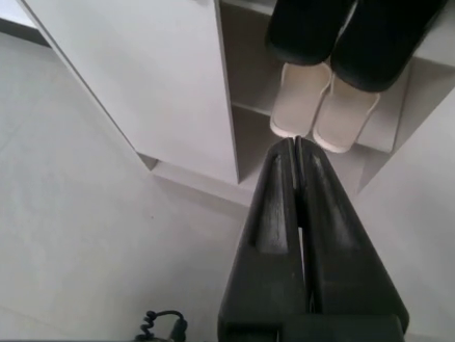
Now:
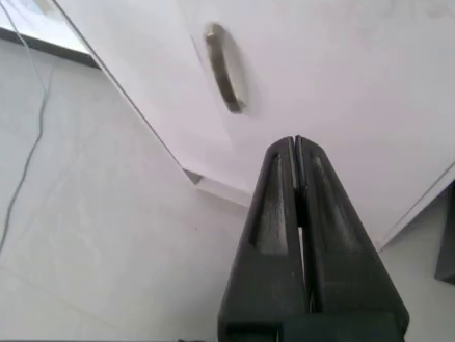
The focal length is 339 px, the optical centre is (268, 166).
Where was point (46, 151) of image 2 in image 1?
out of view
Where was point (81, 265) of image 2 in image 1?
[18, 263]
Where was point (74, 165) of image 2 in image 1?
[5, 151]
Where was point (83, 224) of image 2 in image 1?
[19, 217]
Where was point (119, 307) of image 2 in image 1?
[66, 307]
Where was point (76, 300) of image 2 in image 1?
[12, 304]
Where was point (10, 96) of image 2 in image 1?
out of view
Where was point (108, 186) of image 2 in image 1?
[48, 174]
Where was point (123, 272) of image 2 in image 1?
[69, 269]
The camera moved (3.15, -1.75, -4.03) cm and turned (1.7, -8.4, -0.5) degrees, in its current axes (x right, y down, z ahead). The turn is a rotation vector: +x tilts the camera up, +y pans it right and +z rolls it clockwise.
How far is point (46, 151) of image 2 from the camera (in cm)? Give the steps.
Match in image 1: out of view, so can't triangulate
Estimated depth: about 117.9 cm
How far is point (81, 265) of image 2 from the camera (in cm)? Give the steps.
Match in image 1: (18, 263)
Lens distortion: small
Corrected for the turn = (18, 263) rotated by (-1.7, 8.4, 0.5) degrees = (85, 263)
Shift in x = 85 - 81 = 4 px, too small to triangulate
Estimated depth: about 101.0 cm
